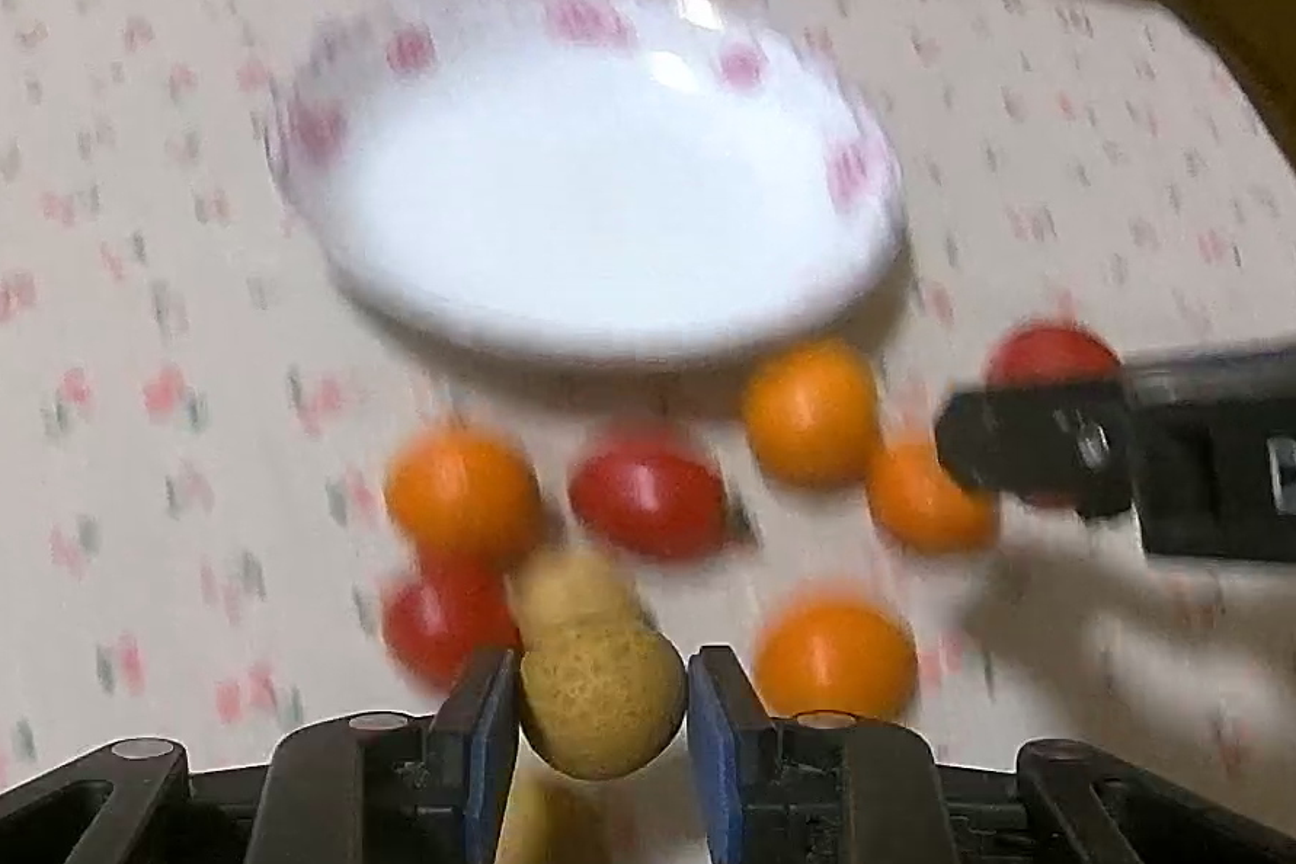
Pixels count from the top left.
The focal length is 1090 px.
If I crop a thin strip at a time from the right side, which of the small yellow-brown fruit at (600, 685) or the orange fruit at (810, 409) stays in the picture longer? The small yellow-brown fruit.
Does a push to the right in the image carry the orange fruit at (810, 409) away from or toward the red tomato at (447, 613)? Away from.
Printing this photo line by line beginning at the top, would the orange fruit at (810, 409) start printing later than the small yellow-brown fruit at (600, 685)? No.
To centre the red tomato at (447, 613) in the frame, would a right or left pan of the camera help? Left.
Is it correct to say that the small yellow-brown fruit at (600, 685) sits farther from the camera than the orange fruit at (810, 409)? No.
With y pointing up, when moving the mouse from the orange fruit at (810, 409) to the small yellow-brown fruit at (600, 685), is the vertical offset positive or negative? Negative.
